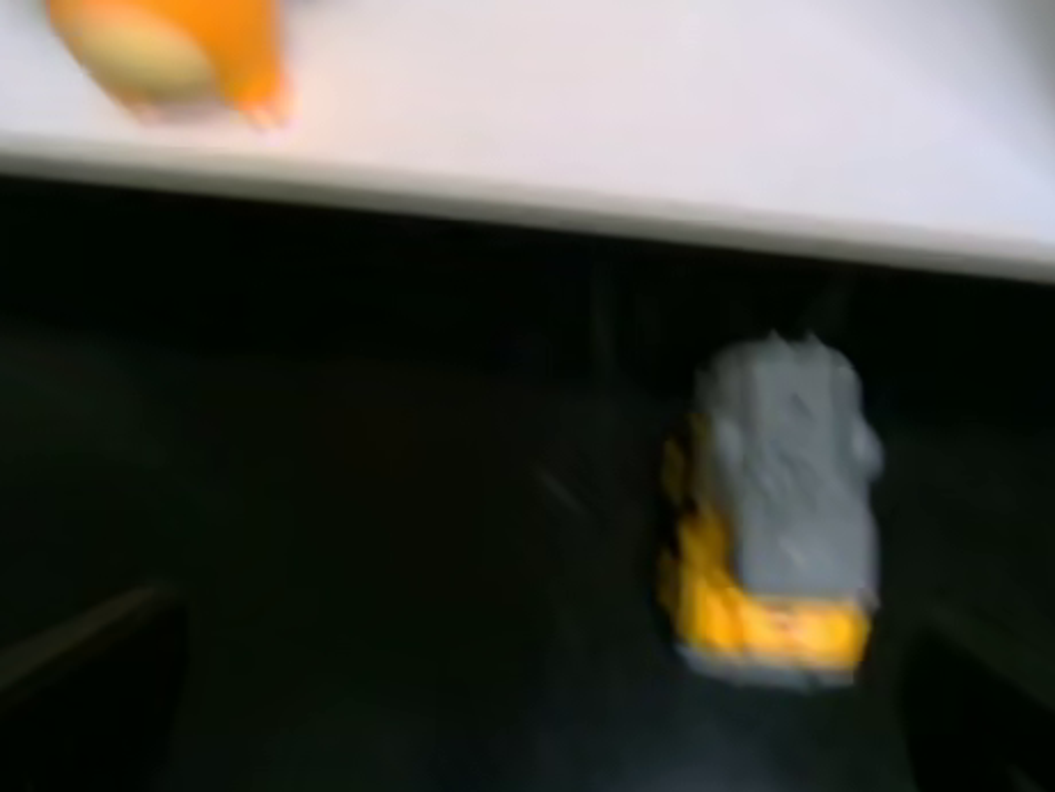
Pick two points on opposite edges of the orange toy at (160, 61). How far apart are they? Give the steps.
Physical size ≈ 5.3 cm
Edges: (79, 61), (278, 61)
Size in the image = 278 - 79 = 199 px
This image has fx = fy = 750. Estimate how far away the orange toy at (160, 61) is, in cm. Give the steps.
Depth = focal length * physical size / size in the image = 750 * 5.3 / 199 = 20.0 cm
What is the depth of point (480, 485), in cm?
28.8
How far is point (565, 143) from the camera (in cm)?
22.8
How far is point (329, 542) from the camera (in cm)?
28.1
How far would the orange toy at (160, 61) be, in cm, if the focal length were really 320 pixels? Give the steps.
Depth = focal length * physical size / size in the image = 320 * 5.3 / 199 = 8.5 cm
